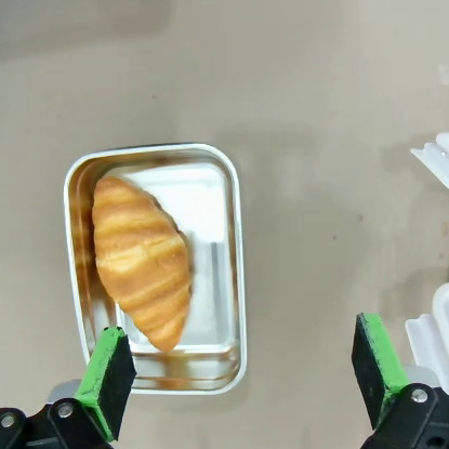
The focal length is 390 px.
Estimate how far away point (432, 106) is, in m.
0.290
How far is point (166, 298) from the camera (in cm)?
29.3
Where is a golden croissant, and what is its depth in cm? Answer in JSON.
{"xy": [142, 258], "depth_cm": 27.7}
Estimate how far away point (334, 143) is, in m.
0.302
